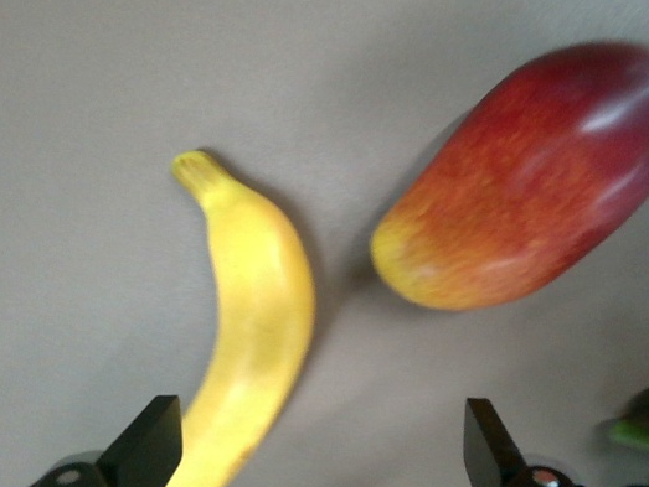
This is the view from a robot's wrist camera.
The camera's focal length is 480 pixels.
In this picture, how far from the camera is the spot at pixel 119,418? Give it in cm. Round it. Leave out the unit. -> 25
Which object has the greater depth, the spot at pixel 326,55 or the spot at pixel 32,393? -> spot at pixel 32,393
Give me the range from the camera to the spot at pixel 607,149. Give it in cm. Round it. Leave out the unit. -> 14
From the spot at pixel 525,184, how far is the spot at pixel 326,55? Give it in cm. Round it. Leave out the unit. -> 10
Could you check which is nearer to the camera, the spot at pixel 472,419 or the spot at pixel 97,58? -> spot at pixel 472,419
